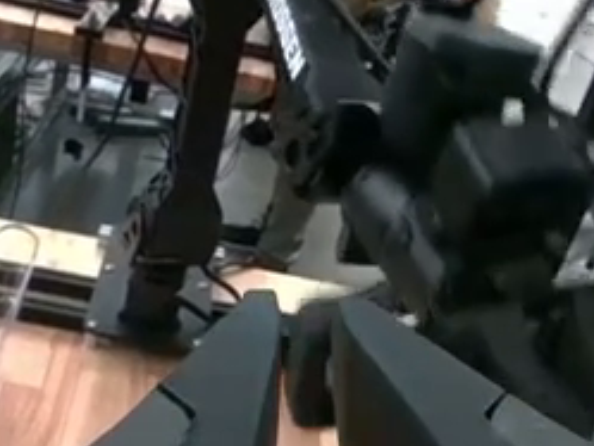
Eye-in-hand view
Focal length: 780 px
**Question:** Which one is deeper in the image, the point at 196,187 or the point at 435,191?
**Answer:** the point at 196,187

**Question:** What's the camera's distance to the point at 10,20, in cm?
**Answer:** about 169.7 centimeters

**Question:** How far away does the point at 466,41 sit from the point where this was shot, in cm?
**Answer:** about 36.1 centimeters

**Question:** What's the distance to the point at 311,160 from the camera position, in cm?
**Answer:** about 44.1 centimeters

